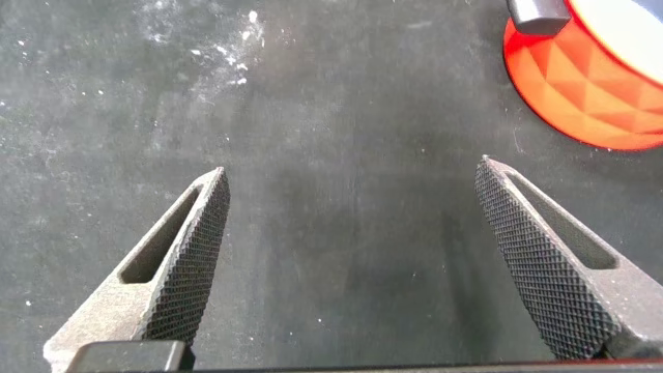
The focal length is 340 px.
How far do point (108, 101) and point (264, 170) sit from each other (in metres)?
0.107

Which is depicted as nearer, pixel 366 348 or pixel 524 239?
pixel 524 239

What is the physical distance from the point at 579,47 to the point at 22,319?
1.044ft

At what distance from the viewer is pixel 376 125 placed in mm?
207

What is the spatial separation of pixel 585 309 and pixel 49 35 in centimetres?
30.2

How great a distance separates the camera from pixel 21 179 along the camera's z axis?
0.186 meters

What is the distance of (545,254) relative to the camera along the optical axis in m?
0.088

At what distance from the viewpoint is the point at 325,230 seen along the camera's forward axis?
186mm

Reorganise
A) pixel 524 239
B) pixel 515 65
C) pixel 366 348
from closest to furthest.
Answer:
pixel 524 239 < pixel 366 348 < pixel 515 65

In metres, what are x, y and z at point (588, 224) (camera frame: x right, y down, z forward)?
(0.155, 0.023, 0.194)

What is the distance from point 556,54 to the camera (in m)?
0.187

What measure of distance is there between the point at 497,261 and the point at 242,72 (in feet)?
0.623

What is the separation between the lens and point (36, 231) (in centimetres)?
17.9

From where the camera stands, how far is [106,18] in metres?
0.221

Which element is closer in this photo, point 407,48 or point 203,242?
point 203,242

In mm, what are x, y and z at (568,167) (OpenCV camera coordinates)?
(150, -11, 204)

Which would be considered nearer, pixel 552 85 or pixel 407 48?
pixel 552 85

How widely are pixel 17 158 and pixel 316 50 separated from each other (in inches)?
7.42

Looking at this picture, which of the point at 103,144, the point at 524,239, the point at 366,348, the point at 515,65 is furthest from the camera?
the point at 515,65

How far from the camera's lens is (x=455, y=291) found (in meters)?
0.180

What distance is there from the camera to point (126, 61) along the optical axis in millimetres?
212

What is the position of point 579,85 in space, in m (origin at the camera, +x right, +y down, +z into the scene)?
(0.142, -0.056, 0.184)

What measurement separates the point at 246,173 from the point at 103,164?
0.082 meters
